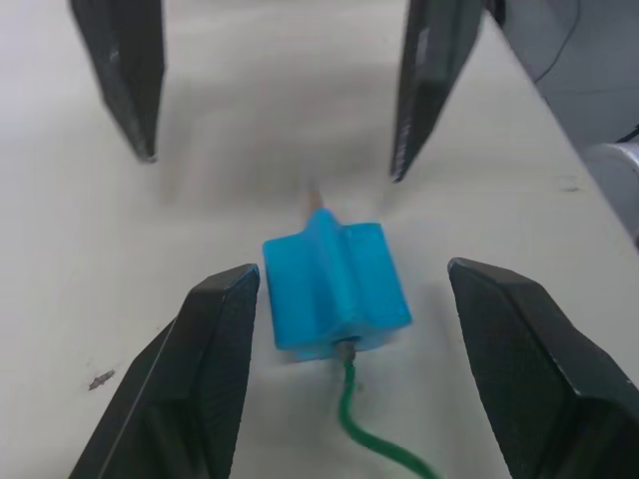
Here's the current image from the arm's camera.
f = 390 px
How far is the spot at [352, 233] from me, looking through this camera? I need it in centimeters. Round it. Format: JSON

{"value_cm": 11}

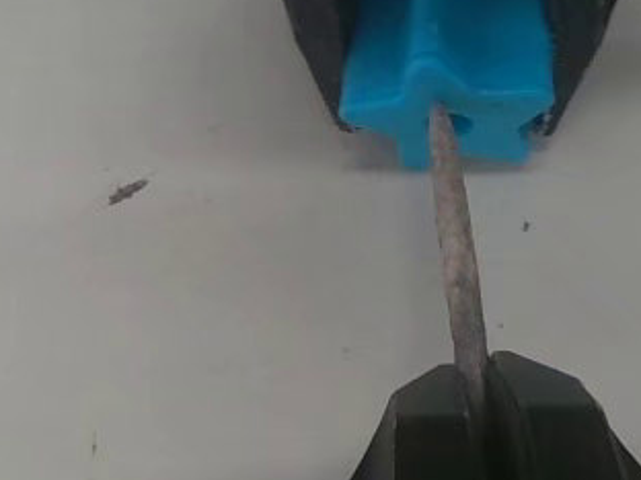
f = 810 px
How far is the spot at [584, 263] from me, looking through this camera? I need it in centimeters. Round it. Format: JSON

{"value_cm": 13}

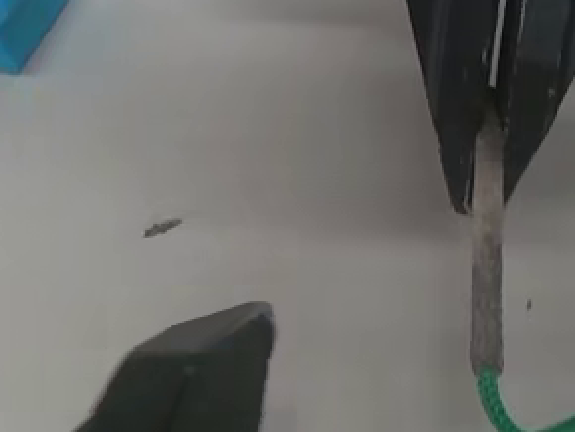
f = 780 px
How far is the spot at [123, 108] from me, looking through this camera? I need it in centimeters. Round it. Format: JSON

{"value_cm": 18}

